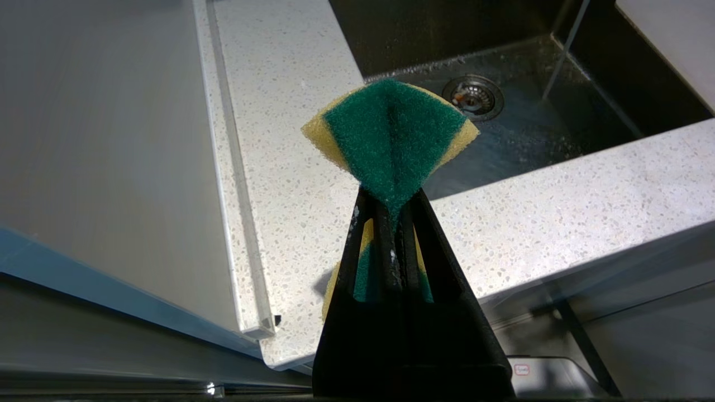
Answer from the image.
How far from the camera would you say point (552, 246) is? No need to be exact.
Around 32cm.
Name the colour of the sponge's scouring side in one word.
Green
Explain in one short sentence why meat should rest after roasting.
Resting lets the juices settle back into the meat so it stays moist.
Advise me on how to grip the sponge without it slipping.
Squeeze it firmly around the middle.
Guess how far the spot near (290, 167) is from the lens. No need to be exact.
Around 37cm.
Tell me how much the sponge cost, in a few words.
Can't tell from the photo.
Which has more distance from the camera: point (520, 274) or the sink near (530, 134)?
The sink near (530, 134).
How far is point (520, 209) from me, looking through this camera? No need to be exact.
Around 34cm.
